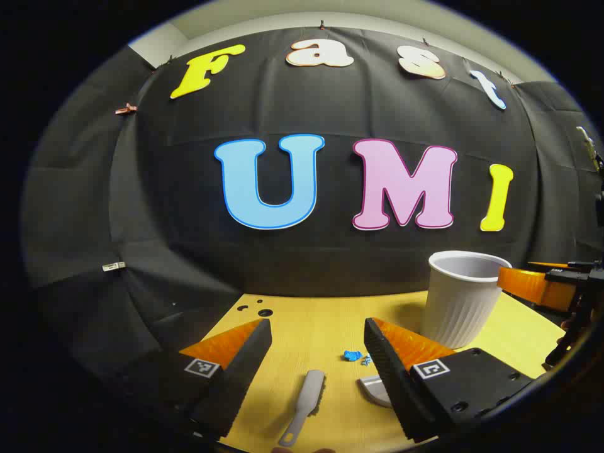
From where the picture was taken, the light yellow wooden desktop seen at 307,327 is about 54 centimetres away.
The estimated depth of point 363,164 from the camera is 53 centimetres.
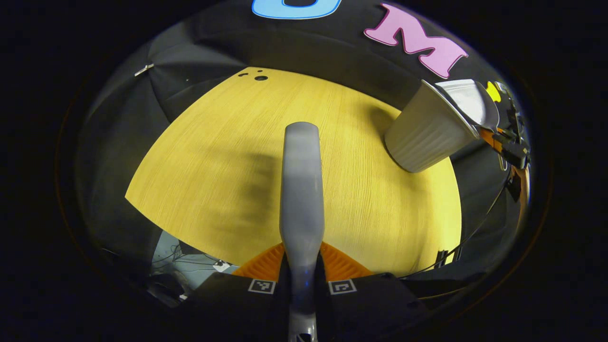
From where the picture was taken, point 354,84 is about 50 centimetres away.
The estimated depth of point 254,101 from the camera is 38 centimetres.
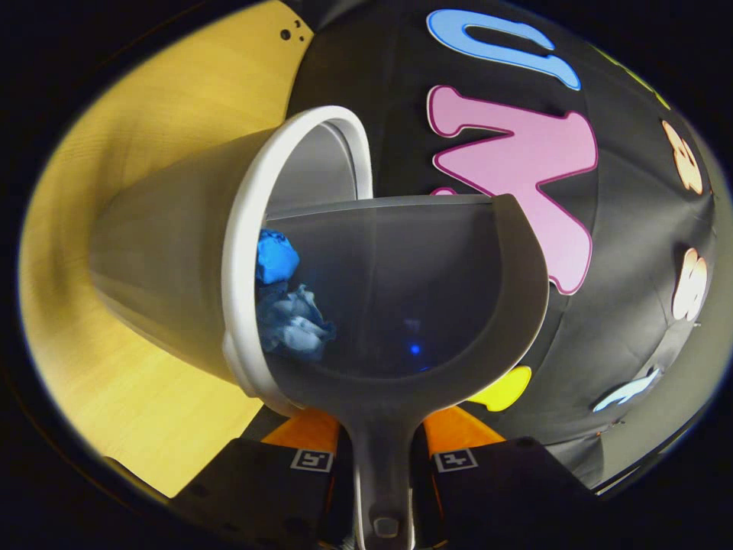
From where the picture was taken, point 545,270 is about 12 centimetres away.
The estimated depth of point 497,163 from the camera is 31 centimetres.
